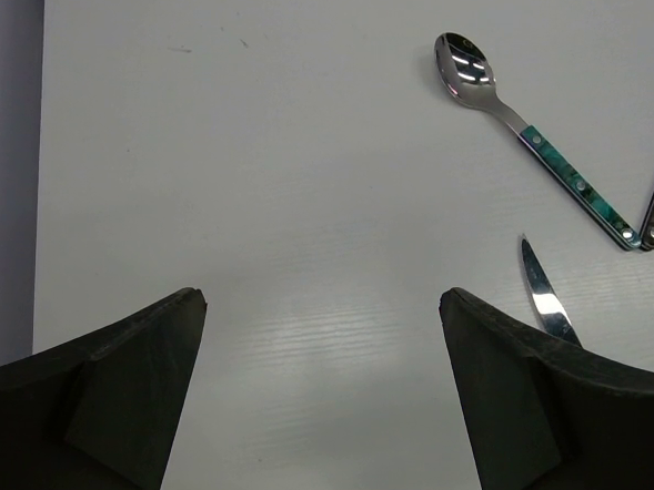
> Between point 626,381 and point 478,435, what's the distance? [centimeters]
5.6 centimeters
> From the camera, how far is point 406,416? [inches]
11.2 inches
